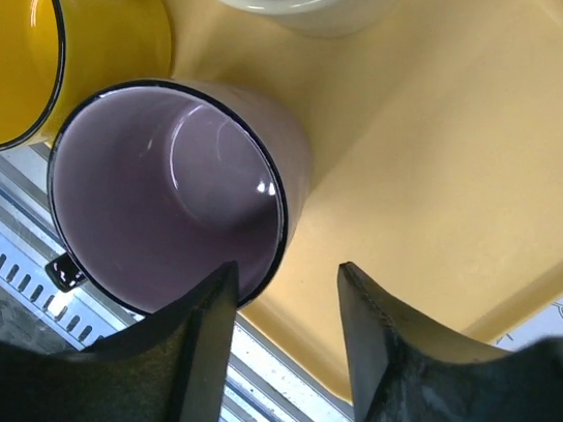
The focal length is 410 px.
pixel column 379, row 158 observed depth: 20.4 centimetres
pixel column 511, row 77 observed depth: 18.0 centimetres
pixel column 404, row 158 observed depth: 20.1 centimetres
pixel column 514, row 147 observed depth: 18.8 centimetres
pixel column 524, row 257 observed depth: 20.2 centimetres
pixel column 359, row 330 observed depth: 10.7 centimetres
